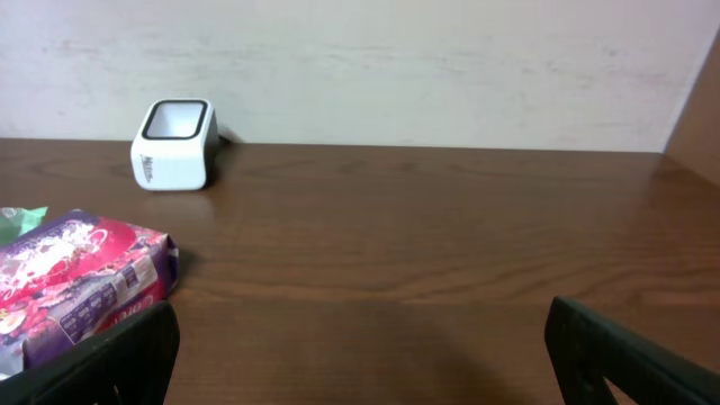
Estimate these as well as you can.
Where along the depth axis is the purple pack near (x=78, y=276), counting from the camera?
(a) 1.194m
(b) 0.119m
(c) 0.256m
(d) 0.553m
c
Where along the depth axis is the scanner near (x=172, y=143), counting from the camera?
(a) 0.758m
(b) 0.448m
b
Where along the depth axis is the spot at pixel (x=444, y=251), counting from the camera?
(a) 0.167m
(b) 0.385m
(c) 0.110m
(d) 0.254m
b
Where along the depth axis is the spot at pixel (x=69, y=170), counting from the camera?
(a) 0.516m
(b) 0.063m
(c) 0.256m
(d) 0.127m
a
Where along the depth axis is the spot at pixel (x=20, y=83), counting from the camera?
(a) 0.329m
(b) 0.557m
b
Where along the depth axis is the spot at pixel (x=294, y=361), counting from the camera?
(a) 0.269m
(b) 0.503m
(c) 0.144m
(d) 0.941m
a
